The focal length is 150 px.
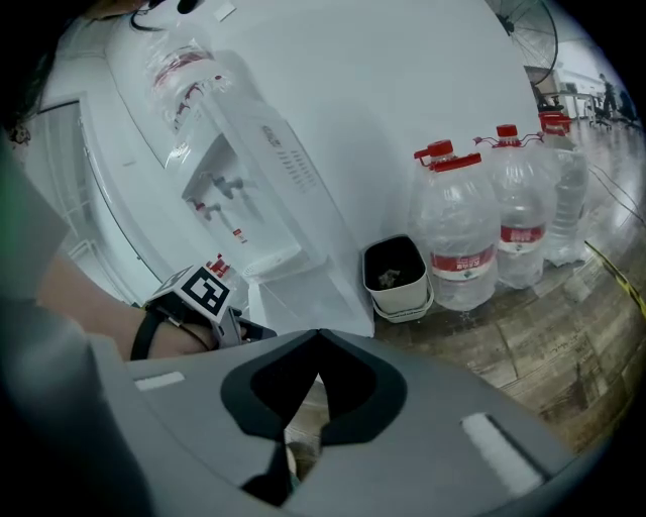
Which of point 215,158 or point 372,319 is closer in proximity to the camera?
point 215,158

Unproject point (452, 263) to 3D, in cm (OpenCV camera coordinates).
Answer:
(35.7, 1.9, 34.0)

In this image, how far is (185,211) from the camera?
674 mm

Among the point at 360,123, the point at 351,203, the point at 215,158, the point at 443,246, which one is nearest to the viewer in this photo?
the point at 215,158

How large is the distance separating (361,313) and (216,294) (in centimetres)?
45.8

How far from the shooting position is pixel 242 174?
283mm

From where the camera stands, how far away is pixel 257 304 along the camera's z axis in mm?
578

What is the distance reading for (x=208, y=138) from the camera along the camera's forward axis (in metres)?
0.213

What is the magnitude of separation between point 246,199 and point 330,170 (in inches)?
12.36

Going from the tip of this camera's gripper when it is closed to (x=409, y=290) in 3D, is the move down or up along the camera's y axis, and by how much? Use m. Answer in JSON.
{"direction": "down", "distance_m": 0.044}

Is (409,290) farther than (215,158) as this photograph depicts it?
Yes

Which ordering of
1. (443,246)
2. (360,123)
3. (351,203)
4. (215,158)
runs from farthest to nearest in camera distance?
(351,203) > (360,123) > (443,246) > (215,158)

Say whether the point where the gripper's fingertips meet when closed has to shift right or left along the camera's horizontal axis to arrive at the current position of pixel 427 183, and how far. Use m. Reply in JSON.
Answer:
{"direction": "right", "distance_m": 0.264}

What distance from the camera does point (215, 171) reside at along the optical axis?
0.283m

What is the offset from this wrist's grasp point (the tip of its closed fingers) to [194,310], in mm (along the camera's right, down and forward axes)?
(-133, 7, 28)

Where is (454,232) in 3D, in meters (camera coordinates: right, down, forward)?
(0.305, -0.053, 0.282)

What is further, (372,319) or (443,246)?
(372,319)

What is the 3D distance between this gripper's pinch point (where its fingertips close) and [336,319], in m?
0.558

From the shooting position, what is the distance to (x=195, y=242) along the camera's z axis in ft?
2.617

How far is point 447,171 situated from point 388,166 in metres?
0.220

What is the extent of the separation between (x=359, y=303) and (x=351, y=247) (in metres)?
0.205

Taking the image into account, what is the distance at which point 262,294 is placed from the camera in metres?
0.560

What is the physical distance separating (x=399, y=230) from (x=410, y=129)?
365mm

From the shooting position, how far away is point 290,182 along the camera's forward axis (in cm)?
32.7

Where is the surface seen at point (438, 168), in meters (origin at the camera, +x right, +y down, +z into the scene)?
(0.281, -0.211, 0.283)

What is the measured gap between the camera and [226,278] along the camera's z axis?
0.555 metres

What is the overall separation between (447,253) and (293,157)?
1.607 ft
